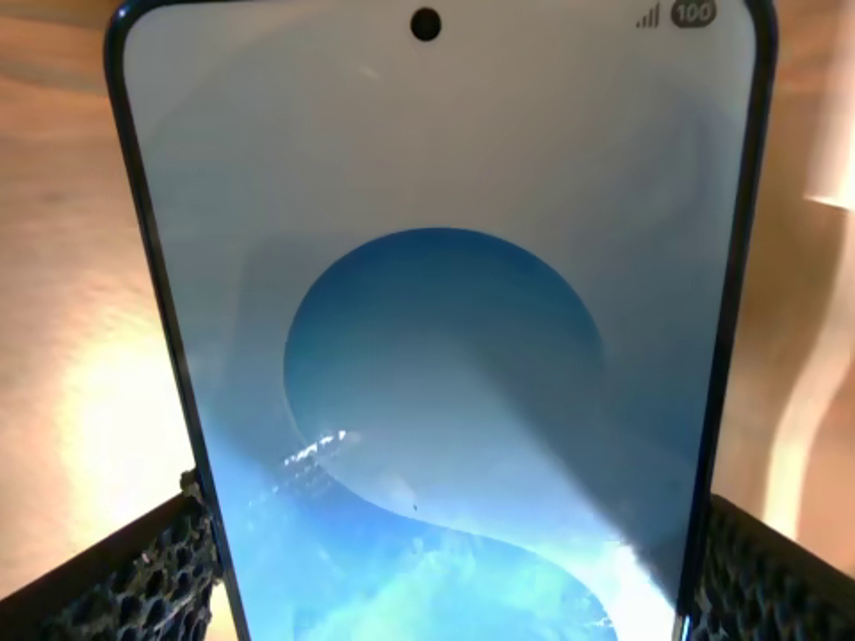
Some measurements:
Input: Where do I need to move, side to side and up and down, to be pointing at the phone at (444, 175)? Give it in centimeters. Digits only. Positive means right and down.
Output: 0.0, -5.7
